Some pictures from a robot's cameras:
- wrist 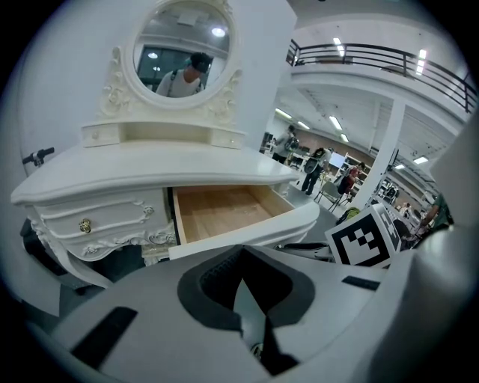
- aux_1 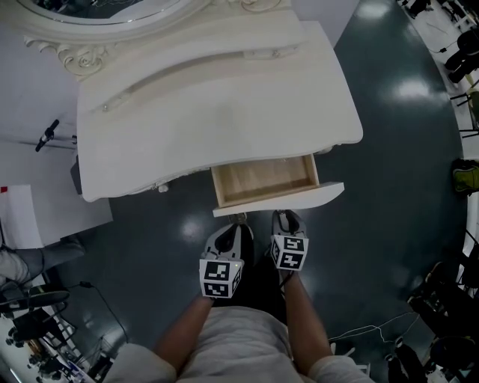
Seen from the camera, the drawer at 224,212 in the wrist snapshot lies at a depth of 34.8 cm.
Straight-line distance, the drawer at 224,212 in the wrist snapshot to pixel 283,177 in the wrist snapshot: 23.2 cm.
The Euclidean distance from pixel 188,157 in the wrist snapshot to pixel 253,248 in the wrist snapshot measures 29.6 cm.
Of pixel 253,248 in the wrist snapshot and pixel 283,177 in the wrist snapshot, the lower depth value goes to pixel 253,248 in the wrist snapshot.
